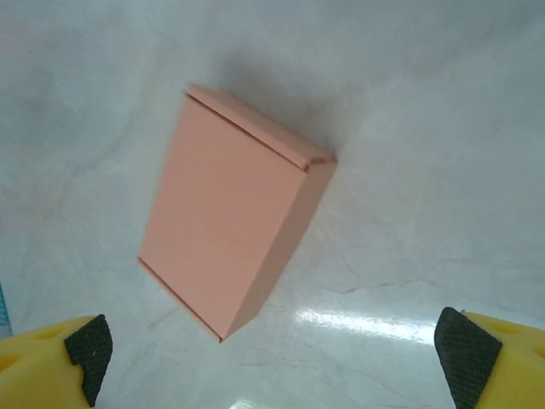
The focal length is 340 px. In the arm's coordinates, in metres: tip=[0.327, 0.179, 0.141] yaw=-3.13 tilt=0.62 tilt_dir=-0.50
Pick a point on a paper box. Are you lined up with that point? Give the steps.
Paper box: at (231, 221)
Spot straight below the gripper: (389, 231)
Error right in the picture ≈ -0.087 m
Error up in the picture ≈ 0.005 m
Picture right, in the arm's axes = (cos(yaw), sin(yaw)) = (cos(-3.13), sin(-3.13)) = (-1.000, -0.012)
Picture up, in the arm's axes = (-sin(yaw), cos(yaw)) = (0.012, -1.000)
Move = error right · picture right + error up · picture up = -0.087 · (-1.000, -0.012) + 0.005 · (0.012, -1.000) = (0.087, -0.004) m
Target = tip + move = (0.327, 0.179) + (0.087, -0.004) = (0.414, 0.175) m
Distance to move = √(0.087² + (-0.004)²) = 0.087 m
Lined up (within 0.02 m)? 0.087 ≥ 0.02, so no
